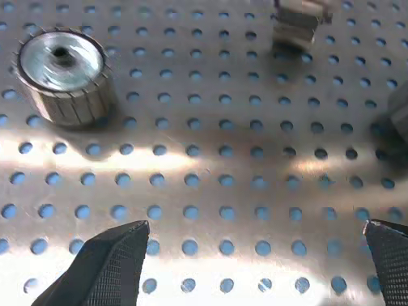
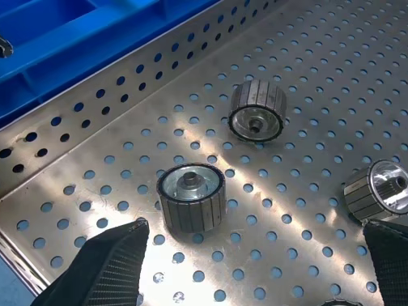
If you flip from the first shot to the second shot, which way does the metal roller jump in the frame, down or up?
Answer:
Down
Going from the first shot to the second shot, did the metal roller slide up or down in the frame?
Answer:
Down
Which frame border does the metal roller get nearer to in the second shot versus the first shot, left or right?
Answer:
Right
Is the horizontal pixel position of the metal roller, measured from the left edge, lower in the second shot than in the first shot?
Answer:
No
